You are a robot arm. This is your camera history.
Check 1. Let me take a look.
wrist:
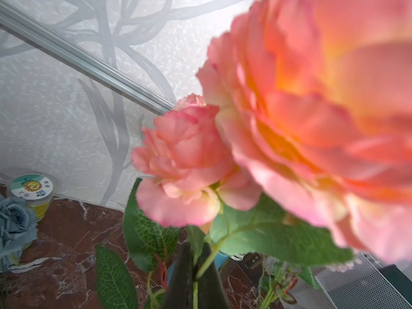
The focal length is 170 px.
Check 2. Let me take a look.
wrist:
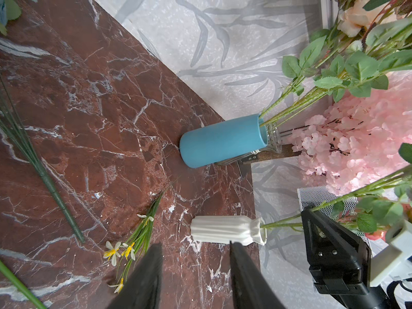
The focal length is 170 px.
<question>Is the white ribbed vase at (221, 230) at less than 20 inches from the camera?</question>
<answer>yes</answer>
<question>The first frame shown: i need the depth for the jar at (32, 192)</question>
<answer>approx. 14.9 inches</answer>
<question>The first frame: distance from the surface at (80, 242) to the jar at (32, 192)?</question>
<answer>approx. 6.7 inches</answer>
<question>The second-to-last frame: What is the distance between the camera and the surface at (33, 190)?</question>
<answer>approx. 15.1 inches</answer>
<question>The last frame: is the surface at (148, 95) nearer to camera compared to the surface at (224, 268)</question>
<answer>yes</answer>
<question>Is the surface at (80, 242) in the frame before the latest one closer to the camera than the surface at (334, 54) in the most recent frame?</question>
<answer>no</answer>
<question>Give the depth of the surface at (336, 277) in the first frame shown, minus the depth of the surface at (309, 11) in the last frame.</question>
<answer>8.4 inches</answer>
